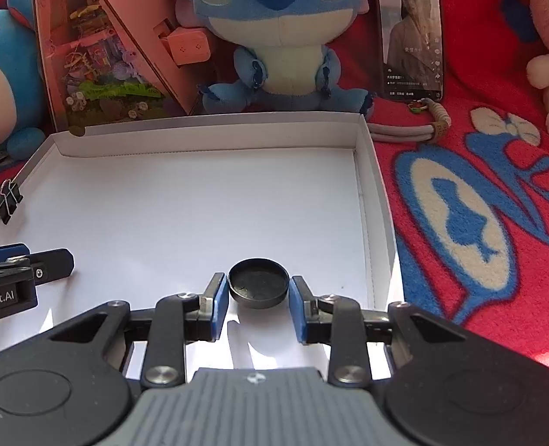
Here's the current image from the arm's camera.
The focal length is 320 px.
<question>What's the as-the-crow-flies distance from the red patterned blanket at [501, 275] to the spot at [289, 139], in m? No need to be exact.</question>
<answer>0.19 m</answer>
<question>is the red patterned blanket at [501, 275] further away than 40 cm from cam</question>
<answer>no</answer>
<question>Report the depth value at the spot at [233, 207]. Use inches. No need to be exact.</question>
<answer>9 in</answer>
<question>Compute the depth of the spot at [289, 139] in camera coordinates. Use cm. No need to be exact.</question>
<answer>25 cm</answer>
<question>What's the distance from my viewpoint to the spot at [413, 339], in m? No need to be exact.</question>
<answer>0.07 m</answer>
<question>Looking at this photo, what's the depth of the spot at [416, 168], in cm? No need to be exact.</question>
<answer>23 cm</answer>
